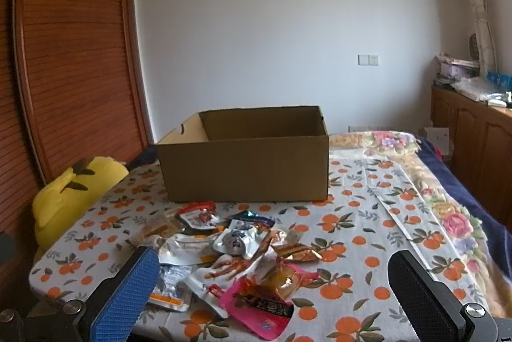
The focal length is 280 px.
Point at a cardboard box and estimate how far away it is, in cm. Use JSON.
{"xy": [262, 154], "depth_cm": 45.4}
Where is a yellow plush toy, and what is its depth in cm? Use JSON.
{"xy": [61, 203], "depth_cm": 61.1}
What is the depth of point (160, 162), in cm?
47.8
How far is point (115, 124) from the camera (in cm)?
112.9
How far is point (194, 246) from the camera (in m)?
0.362
